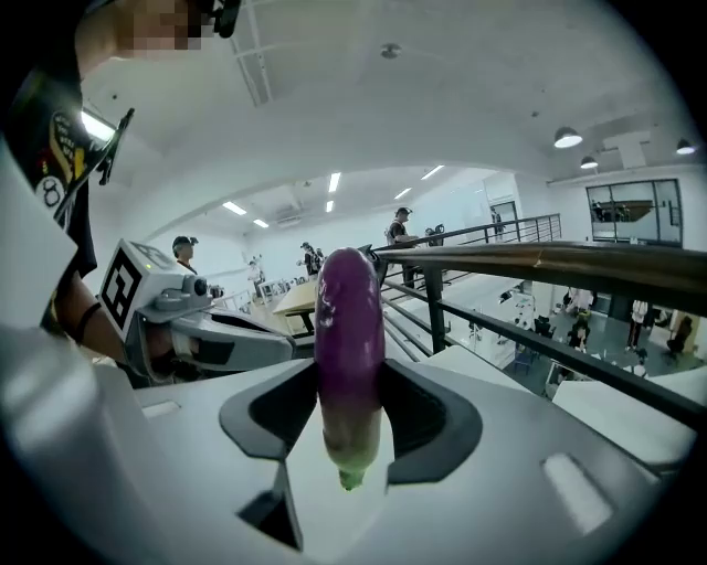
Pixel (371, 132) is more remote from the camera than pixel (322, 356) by 1.78m.
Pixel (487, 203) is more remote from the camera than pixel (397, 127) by 2.01m.
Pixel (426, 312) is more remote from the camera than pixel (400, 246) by 0.32m.
